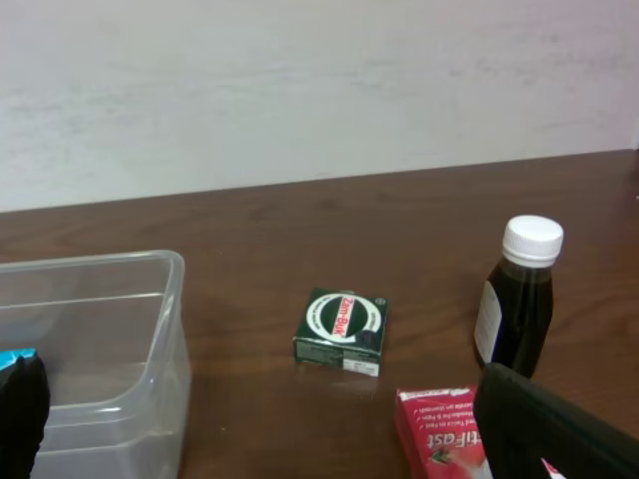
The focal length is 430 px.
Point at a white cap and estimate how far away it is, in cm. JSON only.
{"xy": [533, 240], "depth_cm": 24.7}
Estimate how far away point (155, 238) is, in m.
0.509
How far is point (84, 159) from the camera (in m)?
0.581
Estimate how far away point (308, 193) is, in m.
0.574
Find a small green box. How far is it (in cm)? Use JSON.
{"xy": [340, 333], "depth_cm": 31.5}
